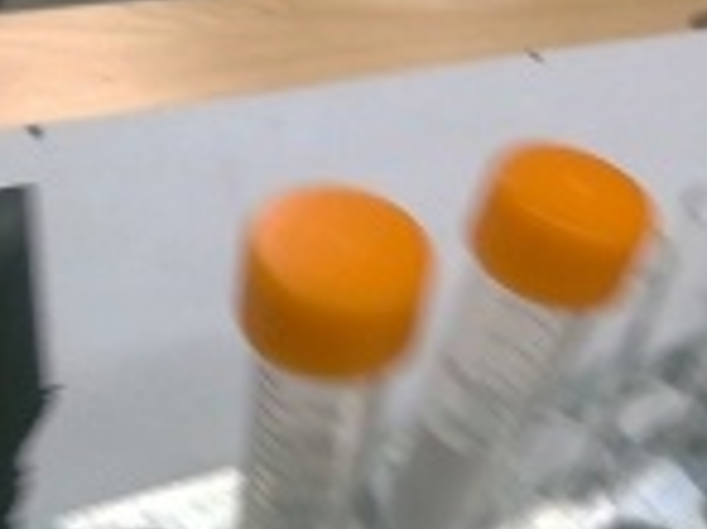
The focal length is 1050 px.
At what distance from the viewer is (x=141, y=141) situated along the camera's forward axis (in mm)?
331

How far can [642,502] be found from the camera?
0.547 feet

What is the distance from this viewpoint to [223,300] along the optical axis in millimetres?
286

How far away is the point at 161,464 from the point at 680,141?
0.792 feet

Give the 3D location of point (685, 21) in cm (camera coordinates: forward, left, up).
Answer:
(51.0, -16.0, 11.8)

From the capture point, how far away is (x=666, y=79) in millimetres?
424

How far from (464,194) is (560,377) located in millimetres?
213

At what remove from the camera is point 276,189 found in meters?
0.326

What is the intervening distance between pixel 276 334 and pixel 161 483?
0.461 feet

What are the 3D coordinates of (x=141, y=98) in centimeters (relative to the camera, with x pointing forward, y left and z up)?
(38.3, 7.9, 6.2)

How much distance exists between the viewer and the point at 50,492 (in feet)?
0.757

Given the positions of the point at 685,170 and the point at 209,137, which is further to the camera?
the point at 685,170

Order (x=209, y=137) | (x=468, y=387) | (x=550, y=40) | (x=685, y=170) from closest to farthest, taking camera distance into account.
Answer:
1. (x=468, y=387)
2. (x=209, y=137)
3. (x=685, y=170)
4. (x=550, y=40)

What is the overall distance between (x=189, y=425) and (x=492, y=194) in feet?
0.493

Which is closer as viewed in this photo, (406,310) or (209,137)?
(406,310)

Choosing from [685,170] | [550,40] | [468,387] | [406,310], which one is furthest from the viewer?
[550,40]

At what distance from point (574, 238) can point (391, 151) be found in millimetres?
240

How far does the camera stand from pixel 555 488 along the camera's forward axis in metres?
0.166

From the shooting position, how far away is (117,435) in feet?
0.806

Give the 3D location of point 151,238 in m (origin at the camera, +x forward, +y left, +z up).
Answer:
(0.299, 0.058, 0.008)

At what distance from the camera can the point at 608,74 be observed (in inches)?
16.53

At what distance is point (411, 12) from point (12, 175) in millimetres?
226

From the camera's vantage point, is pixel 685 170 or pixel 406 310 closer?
pixel 406 310
